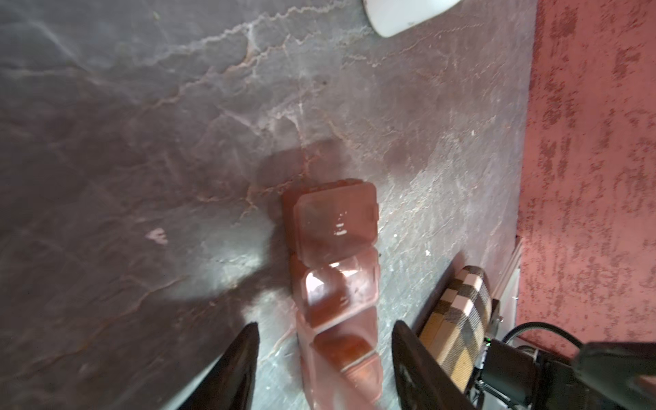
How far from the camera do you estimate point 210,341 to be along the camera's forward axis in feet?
0.30

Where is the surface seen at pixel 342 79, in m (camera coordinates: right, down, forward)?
(0.009, -0.061, 0.121)

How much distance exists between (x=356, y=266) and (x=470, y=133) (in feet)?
0.73

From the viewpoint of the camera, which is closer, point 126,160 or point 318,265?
point 126,160

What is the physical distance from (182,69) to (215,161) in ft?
0.10

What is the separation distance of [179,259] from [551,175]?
0.65 metres

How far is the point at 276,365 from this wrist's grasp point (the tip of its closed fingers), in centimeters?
3.9

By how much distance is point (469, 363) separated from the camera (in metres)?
0.22

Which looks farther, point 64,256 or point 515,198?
point 515,198

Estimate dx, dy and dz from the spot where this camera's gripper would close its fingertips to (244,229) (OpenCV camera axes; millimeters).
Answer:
(-33, -41, 1)

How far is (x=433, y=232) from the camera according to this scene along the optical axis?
21.8 centimetres

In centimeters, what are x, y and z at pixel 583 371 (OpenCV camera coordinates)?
(10.0, 6.0, 8.9)

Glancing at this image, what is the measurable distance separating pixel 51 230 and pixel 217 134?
0.05 meters

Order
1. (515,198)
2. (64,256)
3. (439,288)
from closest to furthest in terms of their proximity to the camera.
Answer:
(64,256) < (439,288) < (515,198)

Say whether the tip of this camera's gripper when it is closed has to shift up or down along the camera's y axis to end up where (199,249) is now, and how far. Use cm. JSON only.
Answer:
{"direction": "up", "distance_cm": 3.5}

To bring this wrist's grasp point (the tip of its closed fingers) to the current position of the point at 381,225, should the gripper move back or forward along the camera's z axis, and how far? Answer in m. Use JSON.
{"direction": "forward", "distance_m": 0.066}

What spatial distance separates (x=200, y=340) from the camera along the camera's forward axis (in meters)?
0.09

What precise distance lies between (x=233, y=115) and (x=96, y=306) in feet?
0.23

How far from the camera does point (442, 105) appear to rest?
198 millimetres

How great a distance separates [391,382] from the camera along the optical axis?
0.20 metres

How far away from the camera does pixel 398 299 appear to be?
18.8 centimetres

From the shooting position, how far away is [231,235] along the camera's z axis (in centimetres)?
9.2

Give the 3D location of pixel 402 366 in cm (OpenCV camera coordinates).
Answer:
(2.8, 5.5, 8.3)

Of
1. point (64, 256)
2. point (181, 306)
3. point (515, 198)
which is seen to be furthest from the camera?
point (515, 198)

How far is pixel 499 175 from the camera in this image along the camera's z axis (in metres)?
0.35

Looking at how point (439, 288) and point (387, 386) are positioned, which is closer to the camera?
point (387, 386)

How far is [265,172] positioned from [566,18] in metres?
0.60
